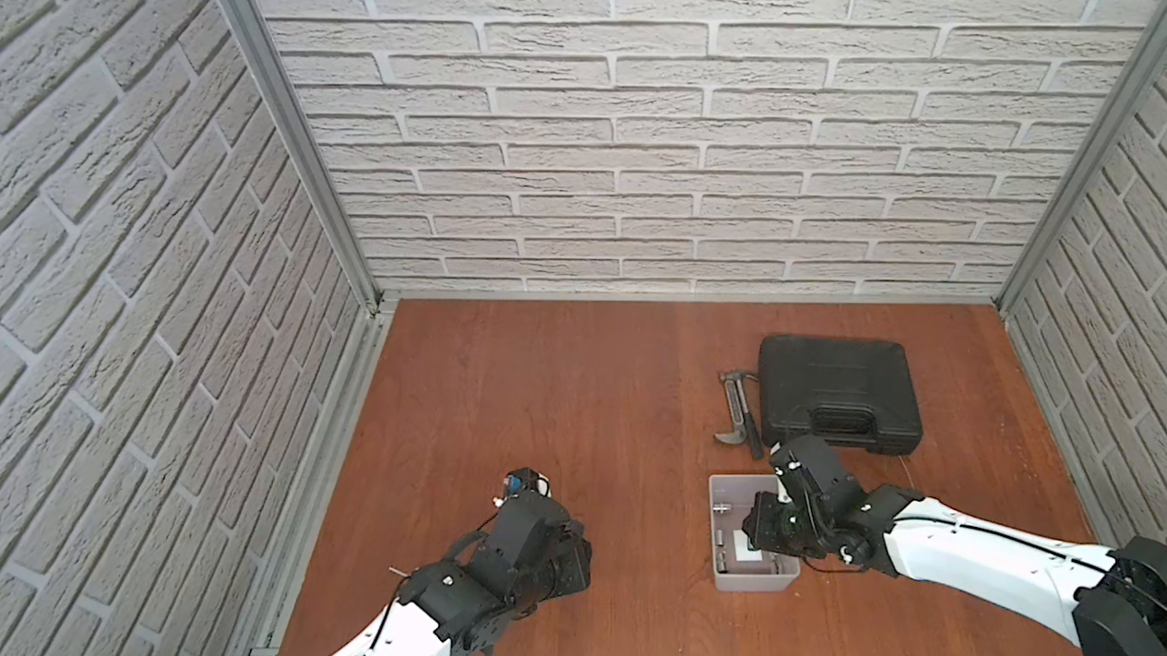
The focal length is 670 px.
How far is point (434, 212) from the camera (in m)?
1.13
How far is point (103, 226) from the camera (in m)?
0.65
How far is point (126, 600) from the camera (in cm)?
69.6
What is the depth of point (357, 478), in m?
1.00
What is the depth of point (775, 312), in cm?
121.9
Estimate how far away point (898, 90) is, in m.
0.96
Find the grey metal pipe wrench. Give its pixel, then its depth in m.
(745, 432), 1.038 m
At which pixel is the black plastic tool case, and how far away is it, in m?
(815, 391), 1.038 m
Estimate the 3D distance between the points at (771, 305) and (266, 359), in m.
0.83
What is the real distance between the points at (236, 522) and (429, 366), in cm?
36.9
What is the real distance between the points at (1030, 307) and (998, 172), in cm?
28.5
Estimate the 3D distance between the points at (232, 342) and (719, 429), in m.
0.68
